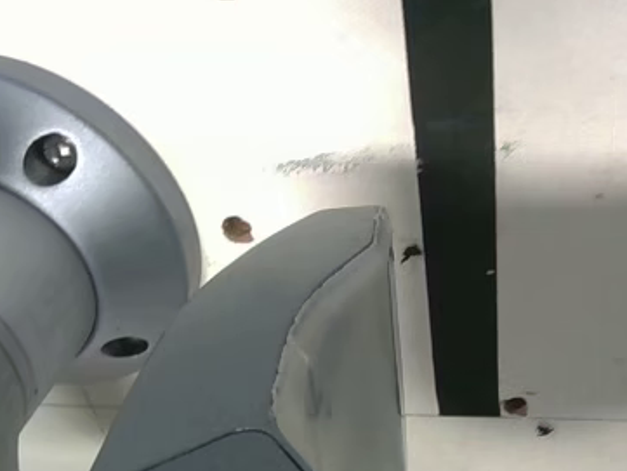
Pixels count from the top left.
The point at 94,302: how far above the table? Its height is 24 mm.
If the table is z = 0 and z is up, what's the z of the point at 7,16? Its height is 0 mm.
